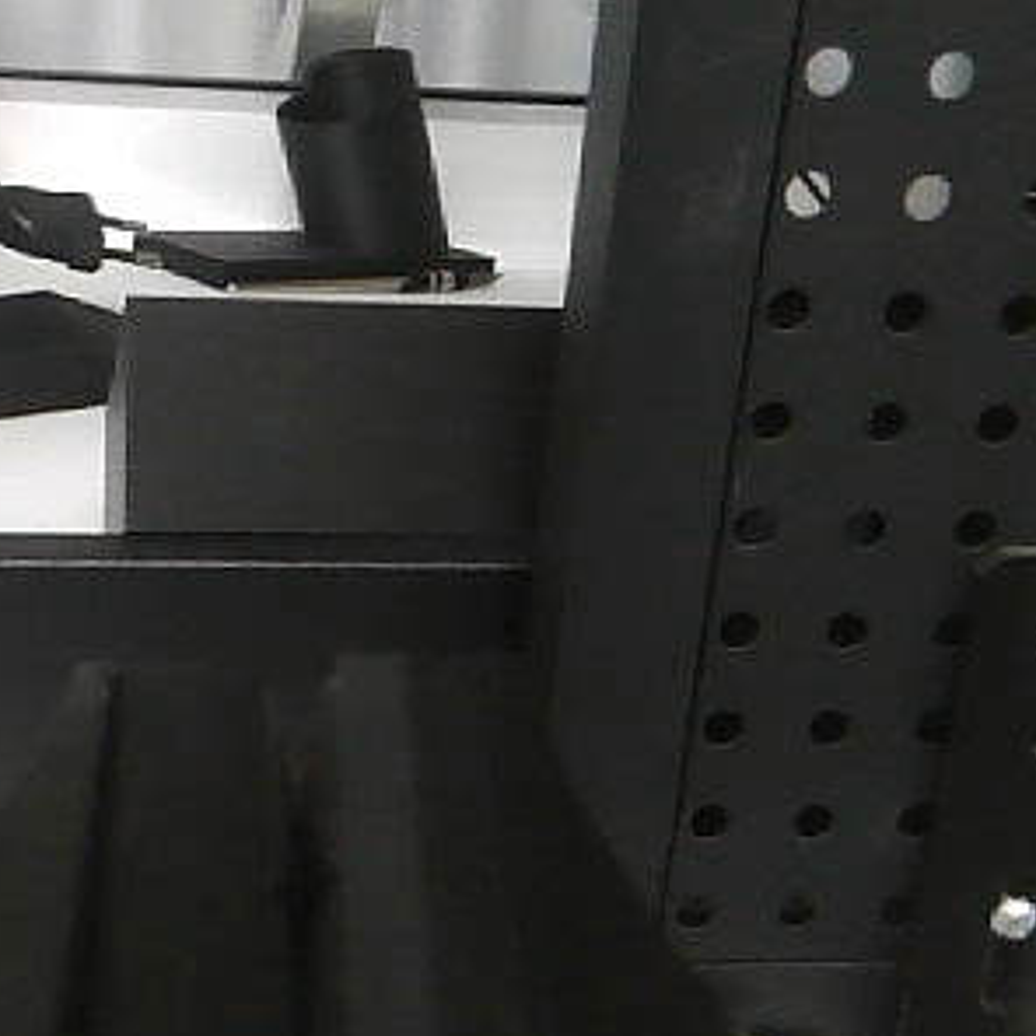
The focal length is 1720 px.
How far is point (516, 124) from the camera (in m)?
0.671
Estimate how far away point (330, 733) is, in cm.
9.8
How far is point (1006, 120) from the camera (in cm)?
22.0
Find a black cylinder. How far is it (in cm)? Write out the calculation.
Pixel: (355, 138)
Endpoints: (338, 55), (377, 254)
Size in pixels = sqrt((377 - 338)**2 + (254 - 55)**2) = 203 px
True size ~ 7.5 cm
Depth = focal length * true size / size in pixels = 1720 * 7.5 / 203 = 63.5 cm
